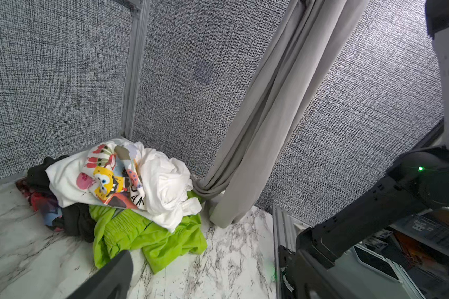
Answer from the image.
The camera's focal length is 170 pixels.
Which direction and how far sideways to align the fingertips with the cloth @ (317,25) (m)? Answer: 0.170 meters right
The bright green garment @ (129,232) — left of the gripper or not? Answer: yes
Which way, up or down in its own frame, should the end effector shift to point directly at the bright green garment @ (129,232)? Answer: down
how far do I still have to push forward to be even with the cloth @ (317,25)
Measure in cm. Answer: approximately 26.9 centimeters
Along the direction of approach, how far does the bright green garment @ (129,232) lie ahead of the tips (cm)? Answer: approximately 20.7 centimeters
